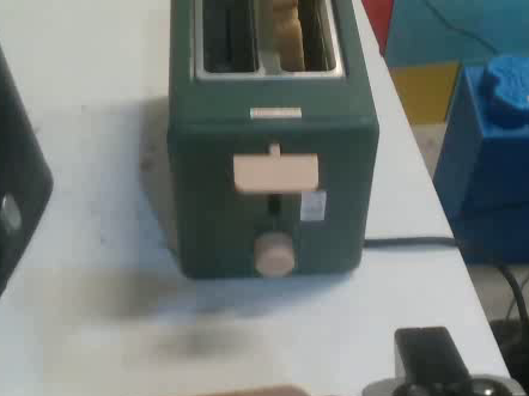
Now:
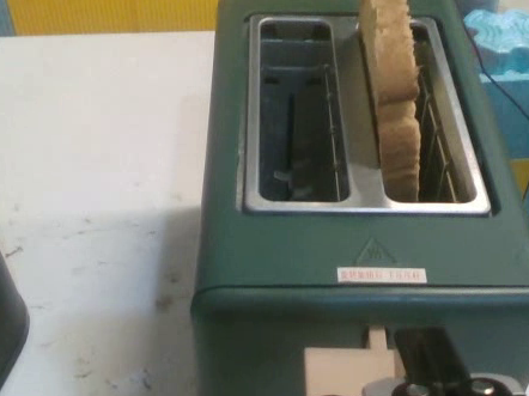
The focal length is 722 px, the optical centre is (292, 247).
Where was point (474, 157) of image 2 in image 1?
[337, 42]
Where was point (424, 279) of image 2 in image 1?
[300, 114]
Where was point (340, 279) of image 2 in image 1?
[252, 116]
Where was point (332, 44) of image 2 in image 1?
out of view
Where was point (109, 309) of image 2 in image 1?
[107, 170]
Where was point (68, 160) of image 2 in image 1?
[63, 66]
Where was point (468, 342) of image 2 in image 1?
[329, 152]
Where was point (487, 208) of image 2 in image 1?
[342, 73]
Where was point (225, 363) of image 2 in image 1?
[189, 172]
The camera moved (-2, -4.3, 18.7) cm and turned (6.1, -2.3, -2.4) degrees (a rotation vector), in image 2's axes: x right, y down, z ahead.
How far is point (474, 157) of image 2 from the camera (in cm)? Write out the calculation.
Match in image 1: (337, 42)
Lens distortion: small
Without the rotation = (337, 42) rotated by (-6.1, 2.3, 2.4) degrees = (372, 125)
Disparity in x = 372 - 474 = -102 px
Pixels from centre = 372 - 292 = 80 px
Depth = (focal length × move right - pixels from centre × move ahead) / disparity = (722 × (-2) - 80 × 18.7) / (-102) = (-1444 - 1496) / (-102) = -2940 / (-102) = 28.8 cm
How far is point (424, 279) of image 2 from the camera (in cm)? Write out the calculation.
Match in image 1: (300, 114)
Lens distortion: small
Without the rotation = (300, 114) rotated by (-6.1, 2.3, 2.4) degrees = (333, 193)
Disparity in x = 333 - 424 = -91 px
Pixels from centre = 333 - 292 = 41 px
Depth = (focal length × move right - pixels from centre × move ahead) / disparity = (722 × (-2) - 41 × 18.7) / (-91) = (-1444 - 766.7) / (-91) = -2210.7 / (-91) = 24.3 cm
